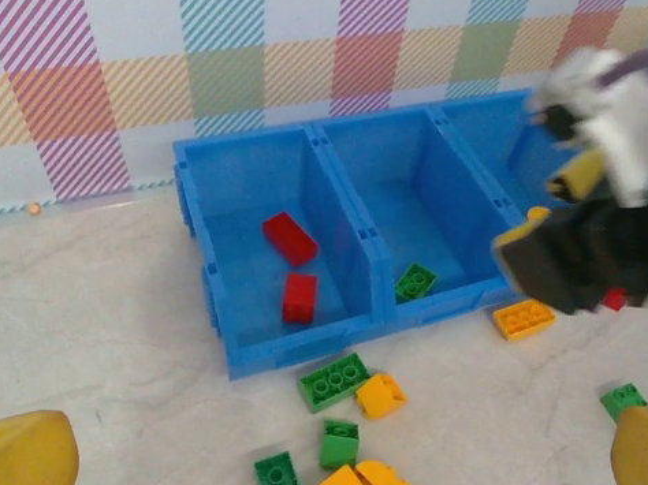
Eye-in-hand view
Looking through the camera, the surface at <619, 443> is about 9.1 cm away.
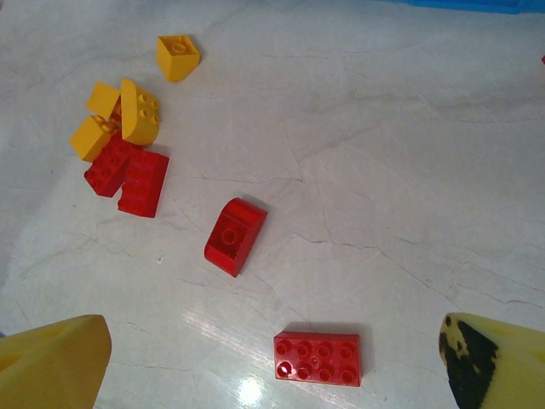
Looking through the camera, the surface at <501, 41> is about 24.4 cm away.
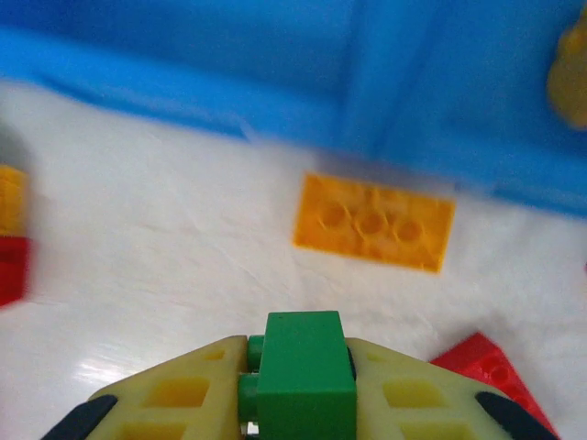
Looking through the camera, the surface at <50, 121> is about 17.3 cm away.
